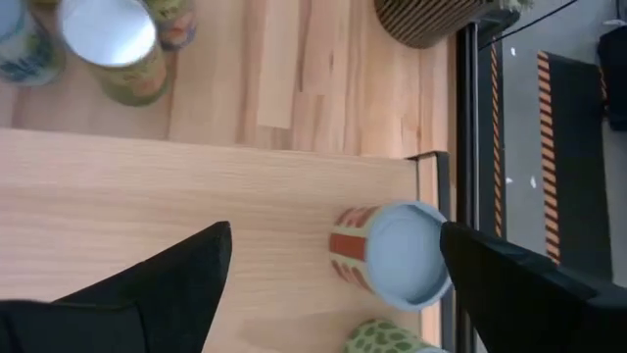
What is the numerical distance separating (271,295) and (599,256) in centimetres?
230.3

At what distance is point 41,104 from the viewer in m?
0.309

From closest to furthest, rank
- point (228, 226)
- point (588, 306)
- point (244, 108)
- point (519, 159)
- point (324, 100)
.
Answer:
point (588, 306), point (228, 226), point (244, 108), point (324, 100), point (519, 159)

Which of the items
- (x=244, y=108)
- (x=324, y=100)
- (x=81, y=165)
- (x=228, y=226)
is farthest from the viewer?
(x=324, y=100)

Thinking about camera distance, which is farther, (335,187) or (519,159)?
(519,159)

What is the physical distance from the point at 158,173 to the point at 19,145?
75 millimetres

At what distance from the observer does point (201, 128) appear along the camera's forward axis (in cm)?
35.6

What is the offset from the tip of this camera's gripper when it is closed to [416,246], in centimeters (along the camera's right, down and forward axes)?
(5.6, 2.4, 8.9)

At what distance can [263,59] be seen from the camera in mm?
387

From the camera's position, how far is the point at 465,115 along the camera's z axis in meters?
0.465

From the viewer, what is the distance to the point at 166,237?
7.93 inches

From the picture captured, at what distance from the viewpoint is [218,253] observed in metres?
0.092

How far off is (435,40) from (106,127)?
42.9 centimetres

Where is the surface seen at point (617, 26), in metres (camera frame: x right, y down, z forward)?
(1.991, -0.979, 2.053)

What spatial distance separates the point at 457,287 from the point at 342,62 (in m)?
0.376

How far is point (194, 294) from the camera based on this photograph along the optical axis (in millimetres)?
78

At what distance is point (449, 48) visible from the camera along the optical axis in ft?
1.594

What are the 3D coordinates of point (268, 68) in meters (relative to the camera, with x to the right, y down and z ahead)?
(-0.051, -0.135, 0.389)

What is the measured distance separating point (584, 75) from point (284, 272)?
97.21 inches

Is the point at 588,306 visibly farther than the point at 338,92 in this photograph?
No

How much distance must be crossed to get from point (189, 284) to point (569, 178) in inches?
88.66

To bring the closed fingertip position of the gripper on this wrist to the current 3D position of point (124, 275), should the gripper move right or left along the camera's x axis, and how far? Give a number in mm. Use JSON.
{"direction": "left", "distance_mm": 50}

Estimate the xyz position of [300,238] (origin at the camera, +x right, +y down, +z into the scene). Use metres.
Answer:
(-0.008, 0.044, 0.229)

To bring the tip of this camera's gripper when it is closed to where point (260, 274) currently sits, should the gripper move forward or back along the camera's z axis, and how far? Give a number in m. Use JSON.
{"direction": "forward", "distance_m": 0.108}

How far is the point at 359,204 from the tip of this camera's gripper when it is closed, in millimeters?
140

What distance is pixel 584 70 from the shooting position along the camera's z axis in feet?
6.267
